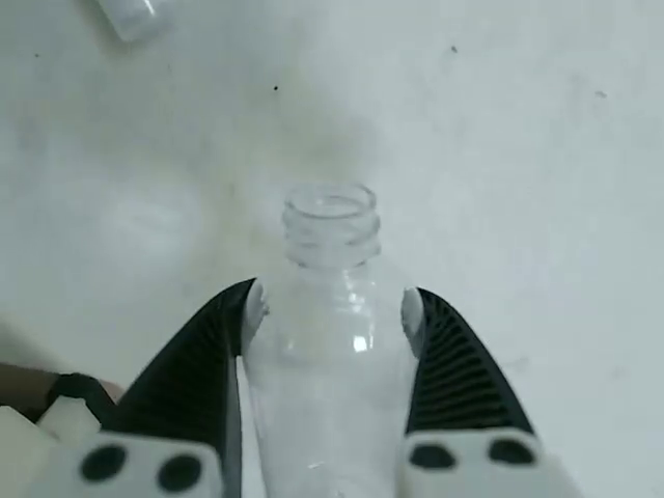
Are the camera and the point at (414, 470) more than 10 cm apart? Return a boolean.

False

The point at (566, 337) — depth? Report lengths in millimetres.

Around 179 mm.

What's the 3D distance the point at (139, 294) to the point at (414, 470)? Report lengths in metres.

0.140 m or so.

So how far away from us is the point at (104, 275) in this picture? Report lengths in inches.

About 7.0 in from the camera.

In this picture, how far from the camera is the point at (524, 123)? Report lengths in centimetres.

It's 14.8 cm away.

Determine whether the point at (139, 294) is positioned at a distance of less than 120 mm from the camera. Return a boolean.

False

